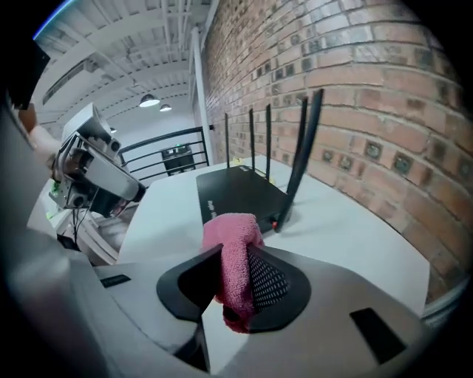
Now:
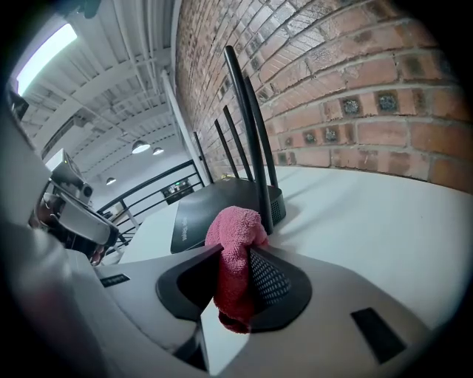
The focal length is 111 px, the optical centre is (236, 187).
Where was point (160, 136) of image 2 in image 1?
[172, 93]
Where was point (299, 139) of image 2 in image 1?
[318, 153]
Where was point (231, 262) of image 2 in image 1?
moved
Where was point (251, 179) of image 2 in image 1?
[268, 177]
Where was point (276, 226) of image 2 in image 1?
[282, 224]
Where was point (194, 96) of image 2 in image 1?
[223, 64]
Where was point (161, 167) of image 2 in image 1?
[165, 125]
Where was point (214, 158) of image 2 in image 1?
[225, 132]
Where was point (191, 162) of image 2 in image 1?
[200, 129]
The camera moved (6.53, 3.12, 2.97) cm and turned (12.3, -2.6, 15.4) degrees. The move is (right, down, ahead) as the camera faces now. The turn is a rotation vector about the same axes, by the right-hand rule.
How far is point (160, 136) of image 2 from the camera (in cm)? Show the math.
Match in image 1: (172, 93)
Lens distortion: too large to triangulate
Depth ≈ 384.8 cm
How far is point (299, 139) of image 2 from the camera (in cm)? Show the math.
Match in image 1: (318, 153)
Lens distortion: too large to triangulate
Depth ≈ 30.5 cm
